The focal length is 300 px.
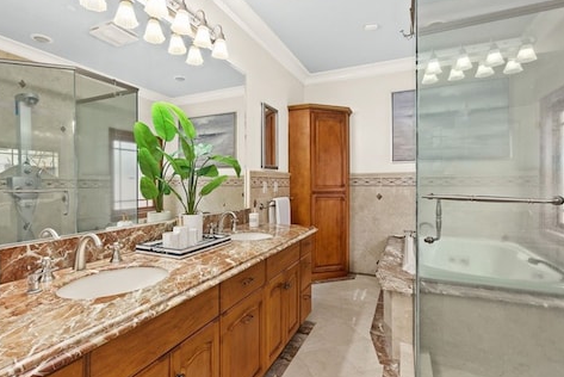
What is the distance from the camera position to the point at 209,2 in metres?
2.12

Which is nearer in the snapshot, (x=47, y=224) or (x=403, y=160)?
(x=47, y=224)

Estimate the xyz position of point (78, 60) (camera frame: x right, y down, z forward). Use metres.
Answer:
(-0.89, -0.56, 1.24)

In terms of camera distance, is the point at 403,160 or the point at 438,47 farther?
the point at 403,160

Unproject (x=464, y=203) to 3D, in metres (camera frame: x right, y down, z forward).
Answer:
(0.91, 0.07, 1.58)

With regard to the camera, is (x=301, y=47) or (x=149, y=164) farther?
(x=301, y=47)

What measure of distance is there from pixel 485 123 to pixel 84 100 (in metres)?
1.89

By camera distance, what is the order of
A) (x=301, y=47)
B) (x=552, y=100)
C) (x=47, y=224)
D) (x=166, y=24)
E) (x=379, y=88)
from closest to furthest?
(x=47, y=224)
(x=552, y=100)
(x=166, y=24)
(x=301, y=47)
(x=379, y=88)

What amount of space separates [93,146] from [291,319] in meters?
1.63

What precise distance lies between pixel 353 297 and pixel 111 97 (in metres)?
2.79

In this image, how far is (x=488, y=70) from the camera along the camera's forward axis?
1515 mm

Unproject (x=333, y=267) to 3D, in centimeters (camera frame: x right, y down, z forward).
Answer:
(59, 93, 365)

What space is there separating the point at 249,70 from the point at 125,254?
6.03ft

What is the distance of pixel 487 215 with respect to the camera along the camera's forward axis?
157 centimetres

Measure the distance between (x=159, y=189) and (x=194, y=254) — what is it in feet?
1.61

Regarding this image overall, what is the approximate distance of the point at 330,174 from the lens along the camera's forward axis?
3650 mm

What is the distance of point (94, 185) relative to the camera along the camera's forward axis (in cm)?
133

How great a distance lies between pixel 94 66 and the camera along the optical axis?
1310mm

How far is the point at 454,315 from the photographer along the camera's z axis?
5.24ft

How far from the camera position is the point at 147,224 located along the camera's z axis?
1594 mm

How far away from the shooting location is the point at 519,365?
1.48 metres

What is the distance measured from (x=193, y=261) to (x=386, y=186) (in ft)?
9.79

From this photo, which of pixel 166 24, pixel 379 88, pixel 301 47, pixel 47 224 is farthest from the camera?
pixel 379 88
